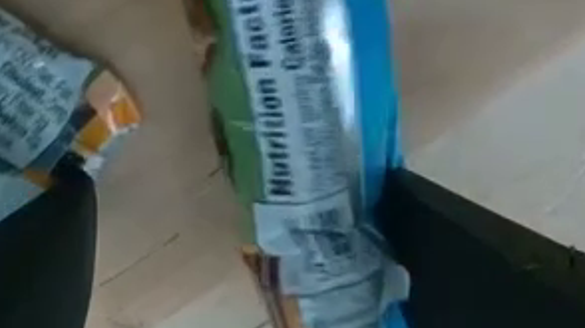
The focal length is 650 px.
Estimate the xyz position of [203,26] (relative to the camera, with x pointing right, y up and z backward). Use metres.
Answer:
(-0.012, 0.018, -0.084)

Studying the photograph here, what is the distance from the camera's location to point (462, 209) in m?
0.095

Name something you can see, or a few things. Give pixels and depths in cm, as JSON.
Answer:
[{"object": "green-and-blue granola bar", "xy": [283, 40], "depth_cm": 8.1}]

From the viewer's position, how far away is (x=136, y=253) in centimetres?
10.9

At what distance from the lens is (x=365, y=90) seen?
0.088 m

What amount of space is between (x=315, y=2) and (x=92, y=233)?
0.049 m

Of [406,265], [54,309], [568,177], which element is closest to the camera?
[54,309]

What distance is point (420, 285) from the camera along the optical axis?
0.322 ft

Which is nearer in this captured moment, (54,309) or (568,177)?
(54,309)

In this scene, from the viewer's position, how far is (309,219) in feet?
0.300

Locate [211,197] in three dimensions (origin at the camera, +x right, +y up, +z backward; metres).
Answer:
(-0.014, -0.006, -0.109)

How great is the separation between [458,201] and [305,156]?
0.081 feet

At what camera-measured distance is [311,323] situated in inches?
3.87

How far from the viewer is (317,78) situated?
0.084 m

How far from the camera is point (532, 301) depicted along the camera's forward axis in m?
0.075

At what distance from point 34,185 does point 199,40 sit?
31mm

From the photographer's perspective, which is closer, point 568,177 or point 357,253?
point 357,253

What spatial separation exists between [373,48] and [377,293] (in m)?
0.035
